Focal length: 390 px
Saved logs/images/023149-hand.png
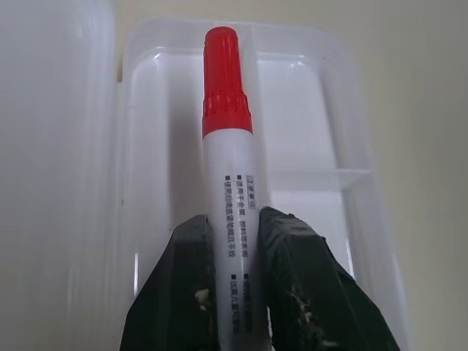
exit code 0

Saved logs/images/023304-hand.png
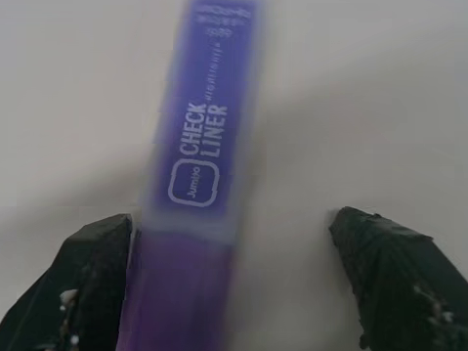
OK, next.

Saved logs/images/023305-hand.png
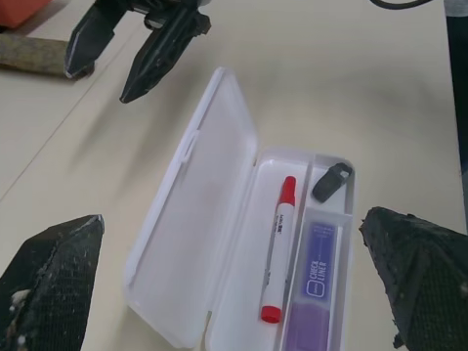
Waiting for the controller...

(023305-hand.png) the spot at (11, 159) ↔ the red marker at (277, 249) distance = 27.4 centimetres
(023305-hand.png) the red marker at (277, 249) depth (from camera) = 29.6 centimetres
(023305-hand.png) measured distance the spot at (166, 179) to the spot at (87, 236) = 13.5 centimetres
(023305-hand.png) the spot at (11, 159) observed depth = 37.2 centimetres
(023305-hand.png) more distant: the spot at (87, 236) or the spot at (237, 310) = The spot at (237, 310)
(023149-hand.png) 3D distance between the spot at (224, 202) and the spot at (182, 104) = 7.2 centimetres
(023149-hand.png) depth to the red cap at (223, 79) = 11.1 centimetres
